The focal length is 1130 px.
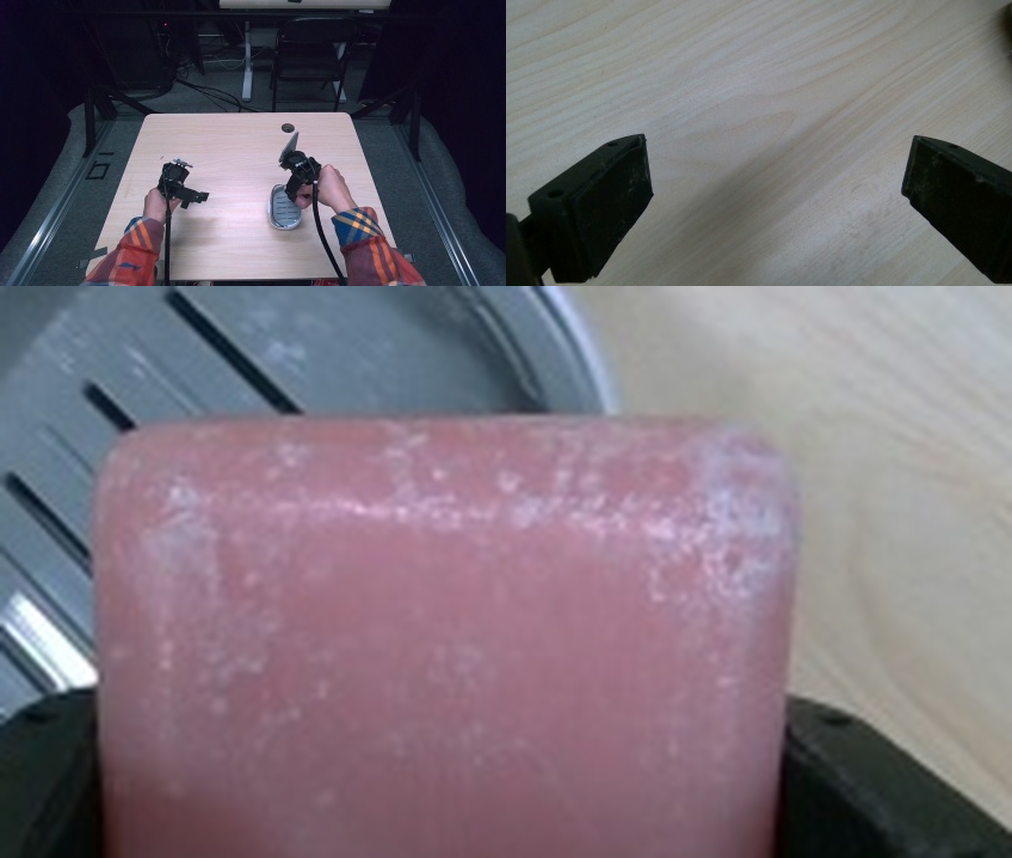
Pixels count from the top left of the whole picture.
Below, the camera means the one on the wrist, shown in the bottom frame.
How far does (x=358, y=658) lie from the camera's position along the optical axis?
0.235ft

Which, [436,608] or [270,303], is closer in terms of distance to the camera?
[436,608]

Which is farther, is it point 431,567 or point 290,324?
point 290,324

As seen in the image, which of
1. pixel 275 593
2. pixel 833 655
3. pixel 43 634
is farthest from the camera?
pixel 833 655

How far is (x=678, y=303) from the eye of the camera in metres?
0.184

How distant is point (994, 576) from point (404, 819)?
15.2 cm

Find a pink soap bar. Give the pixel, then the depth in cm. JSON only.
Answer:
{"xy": [436, 855], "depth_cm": 7.3}

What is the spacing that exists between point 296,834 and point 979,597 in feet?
0.510

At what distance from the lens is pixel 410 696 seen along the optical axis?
72 millimetres

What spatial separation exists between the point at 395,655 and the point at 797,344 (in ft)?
0.434

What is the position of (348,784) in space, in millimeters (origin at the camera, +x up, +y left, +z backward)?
(-14, 10, -72)

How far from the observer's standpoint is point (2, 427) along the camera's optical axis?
146mm

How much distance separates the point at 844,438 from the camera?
19.1cm

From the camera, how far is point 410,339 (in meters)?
0.145

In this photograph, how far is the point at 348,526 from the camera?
7.1cm

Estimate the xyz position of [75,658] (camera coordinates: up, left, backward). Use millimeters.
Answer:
(-12, 58, -145)

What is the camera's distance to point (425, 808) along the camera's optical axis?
0.239 feet

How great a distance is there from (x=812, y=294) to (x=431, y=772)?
5.36 inches
